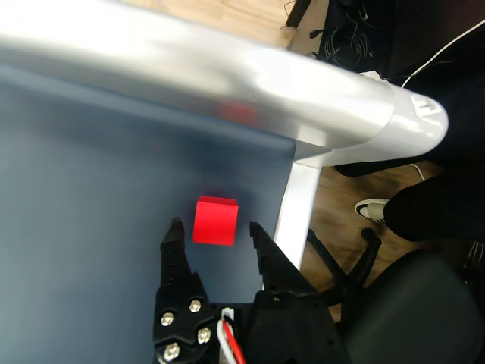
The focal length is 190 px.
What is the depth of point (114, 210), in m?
0.18
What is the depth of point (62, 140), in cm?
17.4
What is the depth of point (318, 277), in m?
0.97
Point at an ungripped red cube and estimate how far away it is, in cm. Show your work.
Location: (216, 221)
Edges: (194, 218), (235, 223)
Span in pixels = √((235 − 194)² + (223 − 218)²) = 41 px
True span ≈ 3.3 cm
Depth = focal length × true span / span in pixels = 190 × 3.3 / 41 = 15.3 cm
